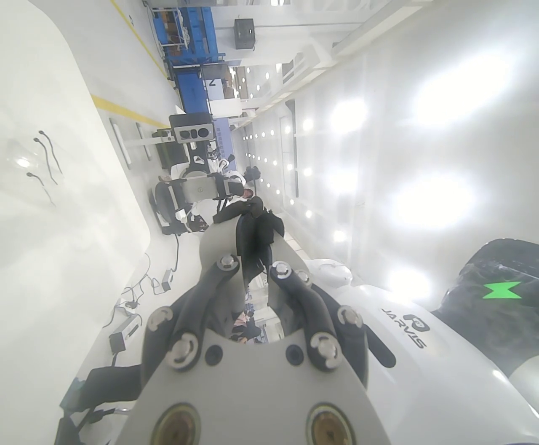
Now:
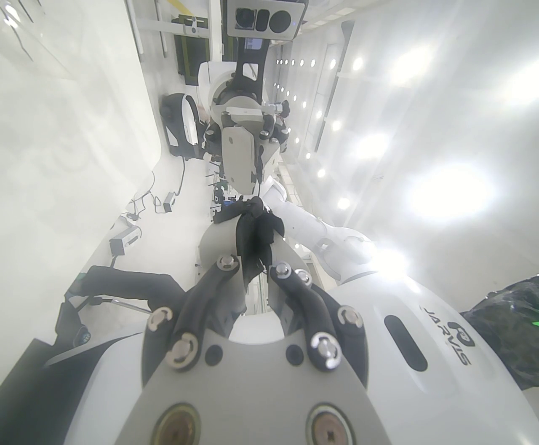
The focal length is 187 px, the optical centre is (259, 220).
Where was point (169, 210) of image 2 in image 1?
[168, 288]
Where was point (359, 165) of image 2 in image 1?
[339, 198]
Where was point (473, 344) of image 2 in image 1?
[428, 329]
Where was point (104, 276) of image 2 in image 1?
[105, 378]
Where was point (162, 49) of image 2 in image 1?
[147, 156]
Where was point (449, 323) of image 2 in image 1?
[404, 316]
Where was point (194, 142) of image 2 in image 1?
[183, 218]
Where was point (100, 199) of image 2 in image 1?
[97, 287]
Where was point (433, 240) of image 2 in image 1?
[436, 248]
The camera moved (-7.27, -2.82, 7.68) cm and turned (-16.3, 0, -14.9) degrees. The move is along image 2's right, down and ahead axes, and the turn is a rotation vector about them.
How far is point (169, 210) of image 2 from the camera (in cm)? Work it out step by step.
In image 1: (168, 288)
Lens distortion: small
Corrected for the turn = (168, 288) rotated by (16.3, 0, 14.9) degrees = (165, 209)
Shift in x = 165 - 169 = -4 px, too small to triangulate
Depth: about 227.2 cm
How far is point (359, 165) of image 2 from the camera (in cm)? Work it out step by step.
In image 1: (339, 198)
Lens distortion: small
Corrected for the turn = (339, 198) rotated by (16.3, 0, 14.9) degrees = (354, 165)
Shift in x = 354 - 359 = -5 px, too small to triangulate
Depth: about 446.7 cm
